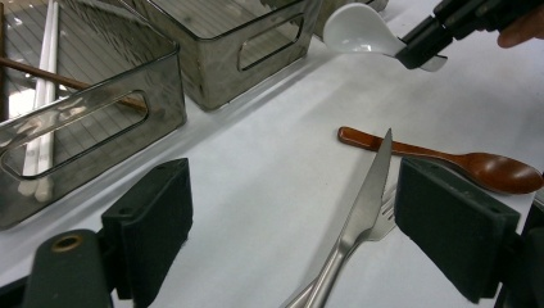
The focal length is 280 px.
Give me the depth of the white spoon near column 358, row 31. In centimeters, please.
24.9
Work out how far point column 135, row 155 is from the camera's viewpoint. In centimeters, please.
22.2
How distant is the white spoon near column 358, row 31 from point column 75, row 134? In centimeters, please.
25.6
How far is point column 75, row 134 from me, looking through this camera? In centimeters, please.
22.2
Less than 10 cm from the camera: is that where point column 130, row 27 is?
no
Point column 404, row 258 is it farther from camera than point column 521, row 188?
no
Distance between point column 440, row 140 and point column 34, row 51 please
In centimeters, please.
40.8
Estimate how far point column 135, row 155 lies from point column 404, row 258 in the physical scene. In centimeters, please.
22.3
